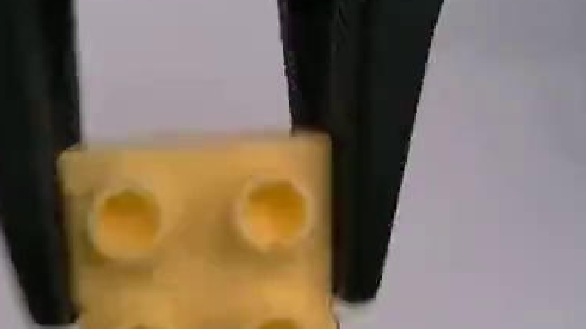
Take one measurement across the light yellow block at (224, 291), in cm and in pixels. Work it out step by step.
True size ≈ 3.0 cm
Opposite edges: (77, 301), (330, 284)
Size in pixels = √((330 - 77)² + (301 - 284)²) = 254 px
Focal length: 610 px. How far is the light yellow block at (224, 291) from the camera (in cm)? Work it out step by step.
Depth = focal length × true size / size in pixels = 610 × 3.0 / 254 = 7.2 cm
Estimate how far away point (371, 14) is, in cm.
6.0
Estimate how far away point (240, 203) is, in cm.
6.8
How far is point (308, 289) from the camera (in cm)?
7.2
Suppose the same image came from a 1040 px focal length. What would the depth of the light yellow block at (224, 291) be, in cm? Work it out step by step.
Depth = focal length × true size / size in pixels = 1040 × 3.0 / 254 = 12.3 cm
